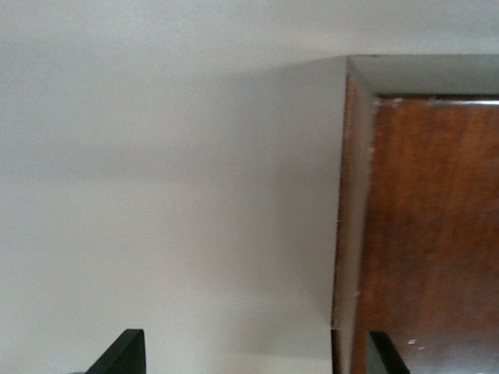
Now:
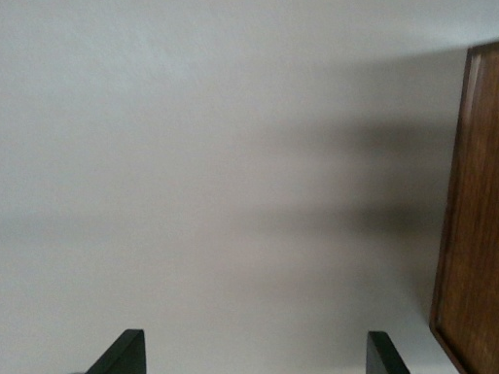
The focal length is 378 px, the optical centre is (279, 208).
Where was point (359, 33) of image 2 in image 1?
[230, 47]
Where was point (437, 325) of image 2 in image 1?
[333, 328]
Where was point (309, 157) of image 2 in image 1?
[197, 169]
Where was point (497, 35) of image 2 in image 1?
[382, 47]
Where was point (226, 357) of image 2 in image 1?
[149, 335]
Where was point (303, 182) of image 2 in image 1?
[194, 191]
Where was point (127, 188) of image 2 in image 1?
[41, 191]
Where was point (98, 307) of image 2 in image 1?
[38, 287]
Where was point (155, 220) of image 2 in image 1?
[69, 219]
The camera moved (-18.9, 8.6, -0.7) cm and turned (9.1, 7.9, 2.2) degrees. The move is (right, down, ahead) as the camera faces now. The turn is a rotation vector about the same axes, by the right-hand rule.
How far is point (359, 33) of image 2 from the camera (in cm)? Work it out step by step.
In image 1: (230, 47)
Lens distortion: small
Without the rotation = (230, 47) rotated by (-9.1, -7.9, -2.2) degrees = (175, 113)
Shift in x = 175 - 359 = -184 px
Pixels from centre = 175 - 279 = -104 px
Depth = (focal length · move right - pixels from centre · move ahead) / shift = (378 · (-18.9) - (-104) · (-0.7)) / (-184) = (-7144.2 - 72.8) / (-184) = -7217 / (-184) = 39.2 cm
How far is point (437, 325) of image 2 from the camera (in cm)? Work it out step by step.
In image 1: (333, 328)
Lens distortion: small
Without the rotation = (333, 328) rotated by (-9.1, -7.9, -2.2) degrees = (288, 395)
Shift in x = 288 - 437 = -149 px
Pixels from centre = 288 - 279 = 9 px
Depth = (focal length · move right - pixels from centre · move ahead) / shift = (378 · (-18.9) - 9 · (-0.7)) / (-149) = (-7144.2 - (-6.3)) / (-149) = -7137.9 / (-149) = 47.9 cm
